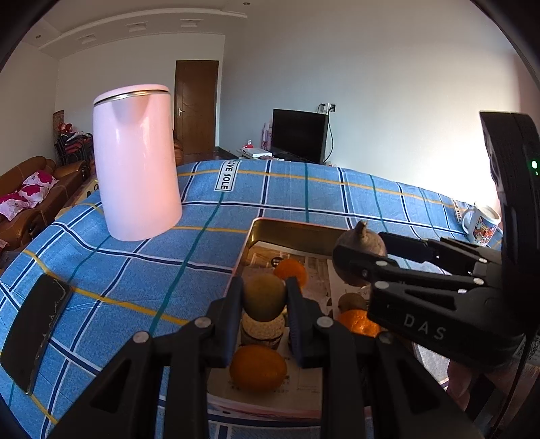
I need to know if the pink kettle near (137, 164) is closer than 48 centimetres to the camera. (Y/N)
Y

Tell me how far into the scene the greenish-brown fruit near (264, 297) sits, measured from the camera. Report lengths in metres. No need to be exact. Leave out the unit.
0.10

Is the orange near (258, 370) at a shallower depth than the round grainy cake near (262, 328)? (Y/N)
Y

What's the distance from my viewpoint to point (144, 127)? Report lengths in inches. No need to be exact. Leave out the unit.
8

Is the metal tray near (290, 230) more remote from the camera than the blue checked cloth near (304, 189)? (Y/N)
N

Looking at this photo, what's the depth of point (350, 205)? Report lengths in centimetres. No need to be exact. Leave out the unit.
37

